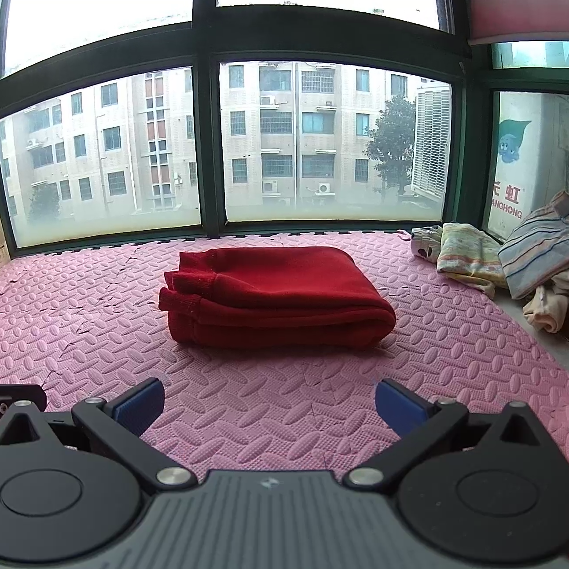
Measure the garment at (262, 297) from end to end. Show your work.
Physical size ≈ 23.3 cm
Edges: (159, 298), (380, 297)
Size in pixels = √((380 - 159)² + (298 - 297)²) = 221 px
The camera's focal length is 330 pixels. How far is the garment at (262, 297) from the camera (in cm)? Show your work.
Distance from the camera = focal length × physical size / size in pixels = 330 × 23.3 / 221 = 34.8 cm
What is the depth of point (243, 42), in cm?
50.0
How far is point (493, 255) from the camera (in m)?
0.479
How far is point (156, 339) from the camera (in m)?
0.369
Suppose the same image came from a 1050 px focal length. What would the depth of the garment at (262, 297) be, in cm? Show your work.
Distance from the camera = focal length × physical size / size in pixels = 1050 × 23.3 / 221 = 110.7 cm
